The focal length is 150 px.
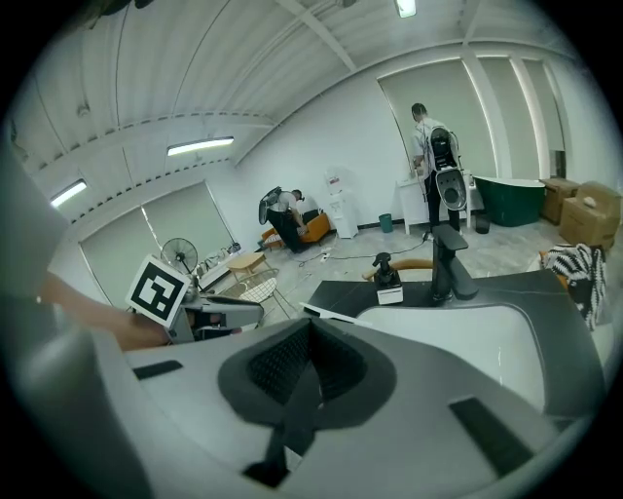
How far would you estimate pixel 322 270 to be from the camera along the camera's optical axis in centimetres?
206.0

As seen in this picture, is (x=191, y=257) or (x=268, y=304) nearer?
(x=268, y=304)

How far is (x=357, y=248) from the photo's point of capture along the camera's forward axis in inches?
87.72

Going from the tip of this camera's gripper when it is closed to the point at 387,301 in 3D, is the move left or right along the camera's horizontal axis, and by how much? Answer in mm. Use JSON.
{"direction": "right", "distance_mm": 202}

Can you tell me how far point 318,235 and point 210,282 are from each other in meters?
2.735

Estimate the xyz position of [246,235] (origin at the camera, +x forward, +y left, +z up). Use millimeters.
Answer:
(3947, 1837, 321)

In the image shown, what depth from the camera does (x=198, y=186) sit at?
9.904ft

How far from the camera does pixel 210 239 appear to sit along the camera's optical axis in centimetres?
328.2

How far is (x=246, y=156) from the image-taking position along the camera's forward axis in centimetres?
331.9

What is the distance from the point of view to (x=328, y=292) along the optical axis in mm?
494

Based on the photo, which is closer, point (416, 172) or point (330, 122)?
point (416, 172)

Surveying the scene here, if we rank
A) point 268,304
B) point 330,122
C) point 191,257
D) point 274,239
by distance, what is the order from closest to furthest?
point 268,304, point 330,122, point 191,257, point 274,239

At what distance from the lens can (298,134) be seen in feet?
8.046

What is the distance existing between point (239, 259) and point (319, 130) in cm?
276.2

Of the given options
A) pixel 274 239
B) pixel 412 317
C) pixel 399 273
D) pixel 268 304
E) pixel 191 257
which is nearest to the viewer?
pixel 412 317

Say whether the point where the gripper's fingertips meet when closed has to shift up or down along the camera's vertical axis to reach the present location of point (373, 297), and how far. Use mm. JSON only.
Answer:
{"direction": "down", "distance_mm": 95}

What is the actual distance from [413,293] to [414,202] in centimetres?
193.6

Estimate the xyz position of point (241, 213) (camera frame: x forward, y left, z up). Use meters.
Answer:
(3.852, 1.962, 0.922)

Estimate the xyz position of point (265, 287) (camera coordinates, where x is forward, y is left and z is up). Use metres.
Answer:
(1.298, 0.430, -0.373)

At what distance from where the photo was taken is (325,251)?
2542 mm

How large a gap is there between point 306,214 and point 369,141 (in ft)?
6.125

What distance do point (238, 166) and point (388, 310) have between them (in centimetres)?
467.7

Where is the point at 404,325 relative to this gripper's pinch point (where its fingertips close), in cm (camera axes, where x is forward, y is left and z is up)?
(17.9, -22.3, -13.0)

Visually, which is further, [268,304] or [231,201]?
[231,201]

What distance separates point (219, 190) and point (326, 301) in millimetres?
4205

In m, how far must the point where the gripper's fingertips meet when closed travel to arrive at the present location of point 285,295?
1.865

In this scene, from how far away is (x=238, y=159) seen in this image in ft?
11.029
